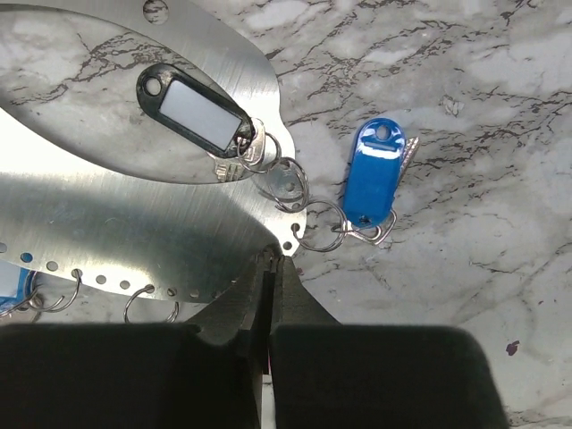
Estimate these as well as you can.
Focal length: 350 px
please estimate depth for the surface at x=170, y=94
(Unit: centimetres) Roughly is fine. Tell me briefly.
In camera coordinates, the surface at x=170, y=94 has a depth of 14 cm.
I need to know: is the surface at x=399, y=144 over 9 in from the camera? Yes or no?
No.
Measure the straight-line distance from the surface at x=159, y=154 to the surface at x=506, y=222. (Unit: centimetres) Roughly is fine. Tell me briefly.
A string stretched from the surface at x=159, y=154 to the surface at x=506, y=222 would measure 17 cm.
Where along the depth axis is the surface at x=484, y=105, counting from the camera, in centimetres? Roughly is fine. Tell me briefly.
Relative to the camera, the surface at x=484, y=105 sits at a depth of 16 cm.
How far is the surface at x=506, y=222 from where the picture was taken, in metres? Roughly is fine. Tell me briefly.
Relative to the camera, the surface at x=506, y=222 sits at a depth of 0.18 m.
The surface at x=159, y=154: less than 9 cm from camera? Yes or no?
No.
